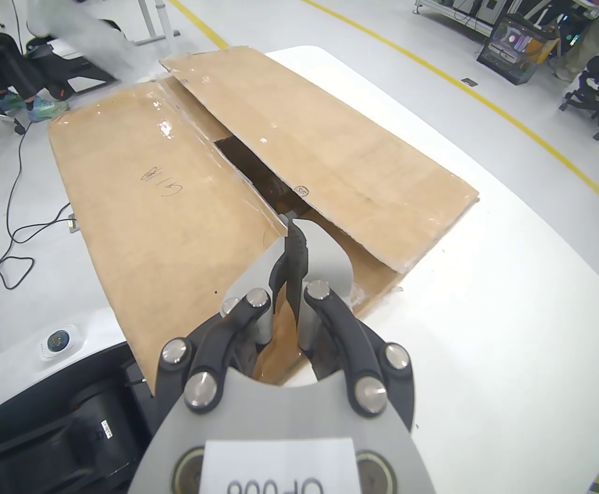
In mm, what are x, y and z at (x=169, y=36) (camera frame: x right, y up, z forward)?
(-925, 1573, 1610)

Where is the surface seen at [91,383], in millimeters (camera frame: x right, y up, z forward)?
(-478, -340, 515)

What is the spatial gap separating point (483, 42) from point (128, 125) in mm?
3704

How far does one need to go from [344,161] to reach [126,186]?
178 millimetres

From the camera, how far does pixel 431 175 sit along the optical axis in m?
0.165

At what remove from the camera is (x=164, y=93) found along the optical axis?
0.821ft

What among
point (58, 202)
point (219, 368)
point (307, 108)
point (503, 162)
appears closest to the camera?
point (219, 368)

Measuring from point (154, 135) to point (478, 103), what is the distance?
7.700 feet

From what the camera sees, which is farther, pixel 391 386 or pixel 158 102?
pixel 158 102

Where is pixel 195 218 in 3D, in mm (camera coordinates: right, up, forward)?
(-71, 18, 168)

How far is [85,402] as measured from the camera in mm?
507

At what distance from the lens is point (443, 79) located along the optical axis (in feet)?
5.800

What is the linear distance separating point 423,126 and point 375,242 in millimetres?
471

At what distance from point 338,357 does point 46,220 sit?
59.33 inches

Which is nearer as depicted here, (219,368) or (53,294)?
(219,368)

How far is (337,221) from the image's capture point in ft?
0.452

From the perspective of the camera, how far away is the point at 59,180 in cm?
112.1

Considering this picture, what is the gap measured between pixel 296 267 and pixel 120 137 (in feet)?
0.754

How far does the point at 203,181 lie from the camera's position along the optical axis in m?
0.186

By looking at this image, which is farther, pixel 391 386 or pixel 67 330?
pixel 67 330

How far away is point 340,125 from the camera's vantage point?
193 mm

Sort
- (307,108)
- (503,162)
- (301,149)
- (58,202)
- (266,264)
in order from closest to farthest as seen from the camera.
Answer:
(266,264) → (301,149) → (307,108) → (58,202) → (503,162)

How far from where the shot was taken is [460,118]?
60.22 inches
